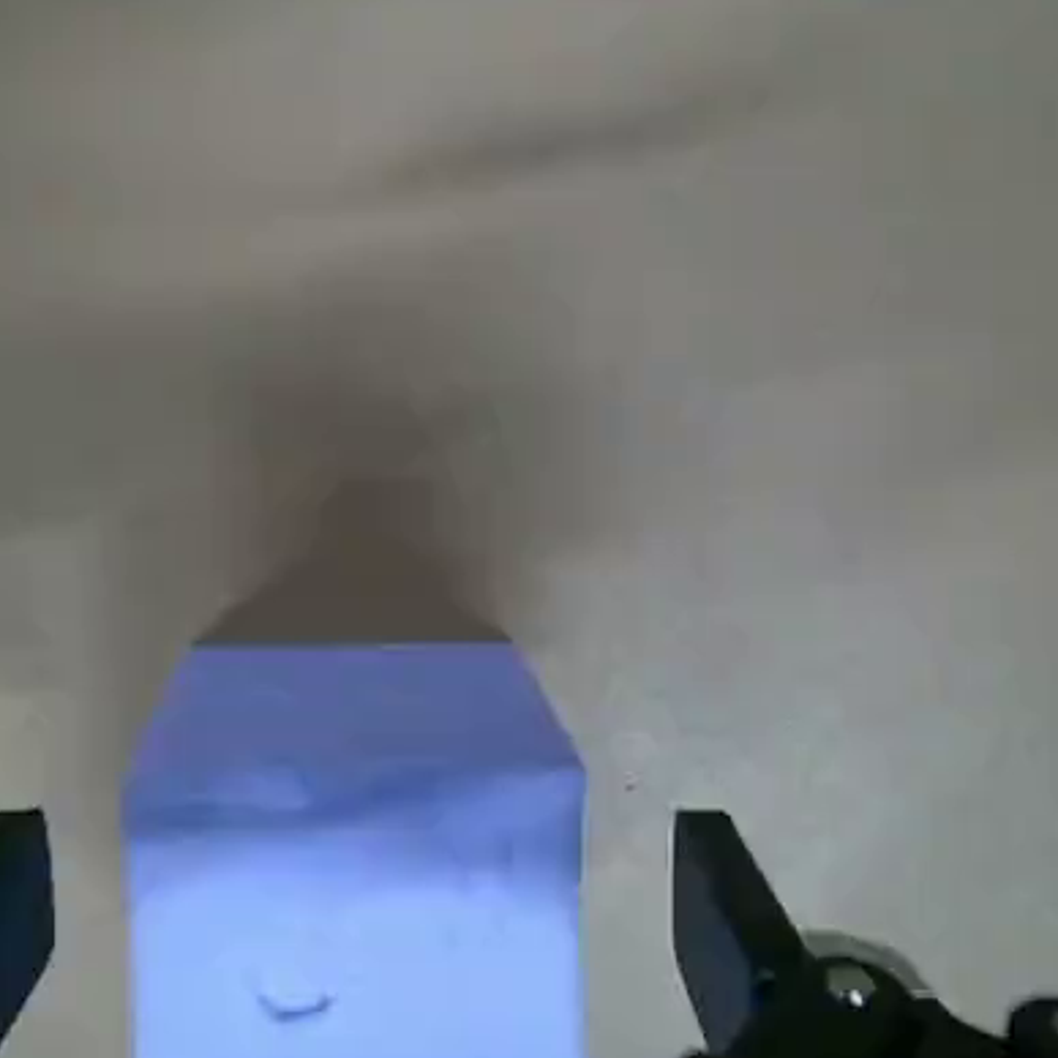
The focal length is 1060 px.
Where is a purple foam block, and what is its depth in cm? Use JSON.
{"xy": [355, 813], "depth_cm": 13.0}
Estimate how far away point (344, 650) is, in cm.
18.8
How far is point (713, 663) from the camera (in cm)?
19.6
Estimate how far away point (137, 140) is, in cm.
17.9
